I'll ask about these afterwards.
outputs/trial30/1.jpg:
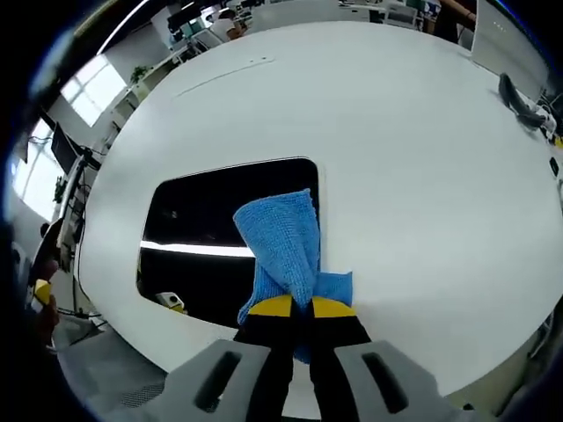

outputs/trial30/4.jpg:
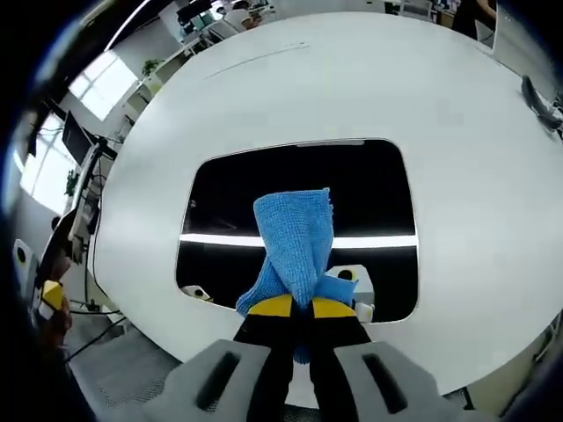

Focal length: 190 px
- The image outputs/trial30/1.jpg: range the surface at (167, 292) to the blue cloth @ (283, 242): 15cm
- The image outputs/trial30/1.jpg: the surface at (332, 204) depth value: 16cm
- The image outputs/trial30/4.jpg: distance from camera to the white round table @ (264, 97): 22cm
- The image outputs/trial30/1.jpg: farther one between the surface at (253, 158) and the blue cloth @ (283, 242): the surface at (253, 158)
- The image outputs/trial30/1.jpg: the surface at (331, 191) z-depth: 16cm
